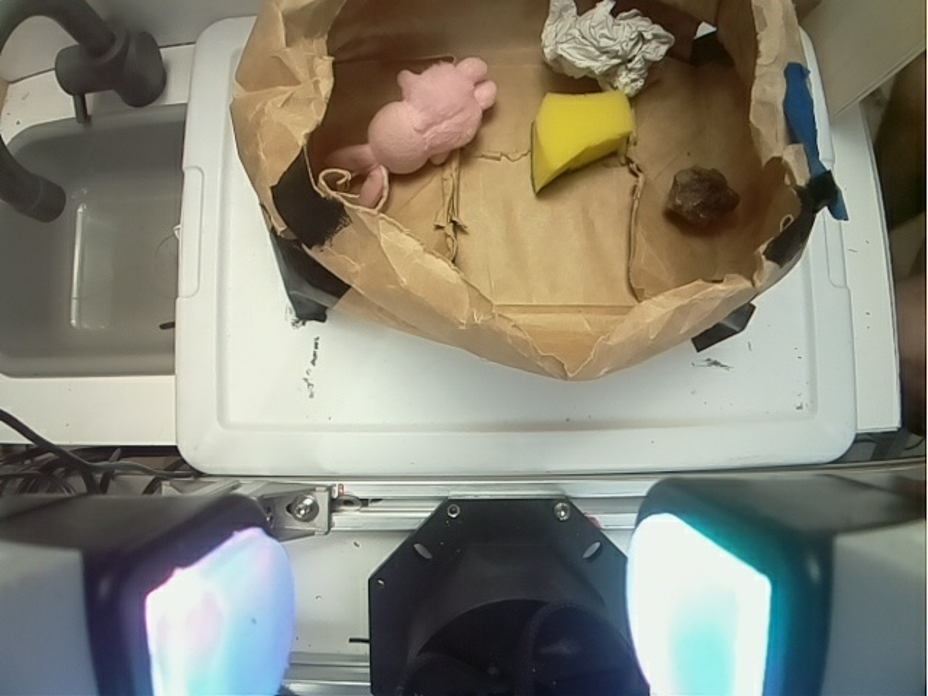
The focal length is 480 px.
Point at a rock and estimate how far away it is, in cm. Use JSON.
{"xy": [703, 197], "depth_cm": 25.6}
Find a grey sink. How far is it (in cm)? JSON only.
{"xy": [87, 247], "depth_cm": 38.9}
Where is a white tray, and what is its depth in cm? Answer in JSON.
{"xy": [508, 408], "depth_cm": 28.2}
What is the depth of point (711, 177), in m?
0.256
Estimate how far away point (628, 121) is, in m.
0.258
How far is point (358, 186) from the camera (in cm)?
28.3
